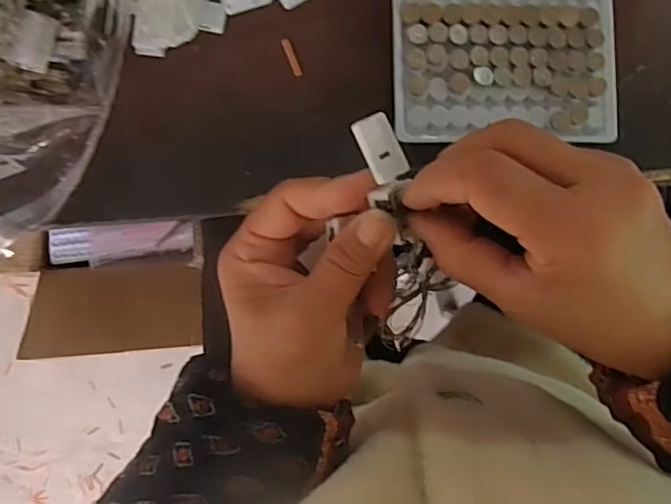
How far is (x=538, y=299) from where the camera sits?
221mm

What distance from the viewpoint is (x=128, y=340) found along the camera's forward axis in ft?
2.81

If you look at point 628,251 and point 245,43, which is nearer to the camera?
point 628,251

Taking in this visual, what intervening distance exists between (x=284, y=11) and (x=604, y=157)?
212 millimetres

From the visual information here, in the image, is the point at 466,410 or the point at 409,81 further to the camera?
the point at 409,81

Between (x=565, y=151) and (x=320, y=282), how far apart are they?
11.1cm

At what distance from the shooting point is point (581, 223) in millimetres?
188

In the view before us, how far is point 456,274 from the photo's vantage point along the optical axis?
0.784 feet

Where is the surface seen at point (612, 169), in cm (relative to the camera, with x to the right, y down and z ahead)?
(9.5, -2.8, 19.8)

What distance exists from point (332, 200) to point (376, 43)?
127 mm

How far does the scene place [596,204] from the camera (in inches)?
7.59

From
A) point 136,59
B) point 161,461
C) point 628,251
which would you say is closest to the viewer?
point 628,251

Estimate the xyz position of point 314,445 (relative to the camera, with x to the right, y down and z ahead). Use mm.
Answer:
(-9, 89, 276)

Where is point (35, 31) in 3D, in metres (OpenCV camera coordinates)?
(-0.140, -0.104, 0.281)

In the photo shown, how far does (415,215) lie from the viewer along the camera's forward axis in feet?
0.80

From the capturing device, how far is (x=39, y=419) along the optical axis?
1.05 m

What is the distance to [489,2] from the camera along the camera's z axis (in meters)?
0.33

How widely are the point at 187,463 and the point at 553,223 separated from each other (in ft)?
0.63

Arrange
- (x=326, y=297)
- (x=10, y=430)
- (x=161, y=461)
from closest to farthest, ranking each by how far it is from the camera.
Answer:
(x=326, y=297), (x=161, y=461), (x=10, y=430)

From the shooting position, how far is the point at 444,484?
242 mm

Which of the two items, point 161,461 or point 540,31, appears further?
point 540,31

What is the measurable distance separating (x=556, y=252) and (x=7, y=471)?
3.675 feet

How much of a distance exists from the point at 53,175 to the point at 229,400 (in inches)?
5.52
